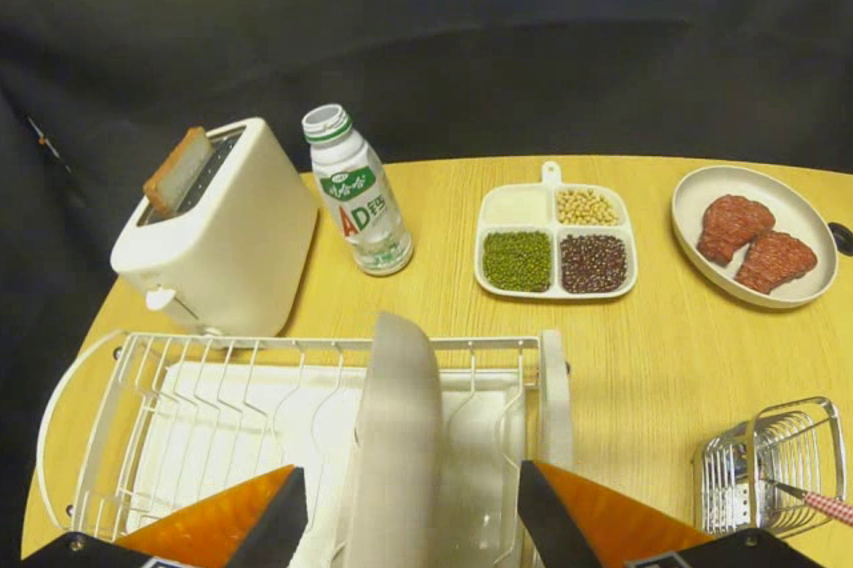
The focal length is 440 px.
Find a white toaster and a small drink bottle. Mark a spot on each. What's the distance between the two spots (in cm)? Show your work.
White toaster: at (220, 230), depth ≈ 31.7 cm
Small drink bottle: at (359, 192), depth ≈ 34.5 cm
Difference across the image ≈ 11.4 cm
Depth difference = 34.5 - 31.7 = 2.8 cm
Straight-line distance = √(difference across the image² + depth difference²) = √(11.4² + 2.8²) = 11.7 cm
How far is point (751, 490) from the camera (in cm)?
16.4
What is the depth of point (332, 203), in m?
0.355
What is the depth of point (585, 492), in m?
0.113
